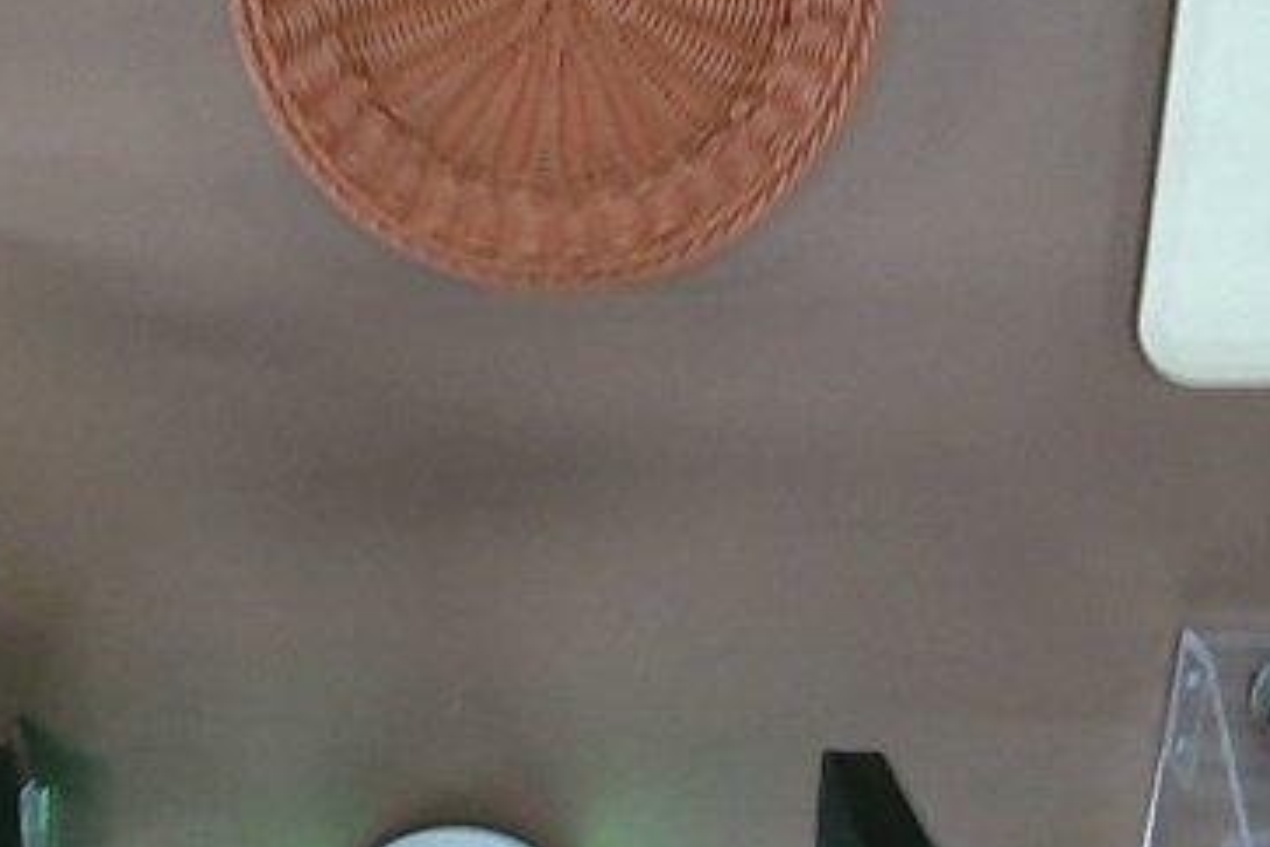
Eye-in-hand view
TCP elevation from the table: 53.6 centimetres
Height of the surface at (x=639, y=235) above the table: 4.2 centimetres
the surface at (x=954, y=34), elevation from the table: 0.0 centimetres
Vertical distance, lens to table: 67.6 centimetres
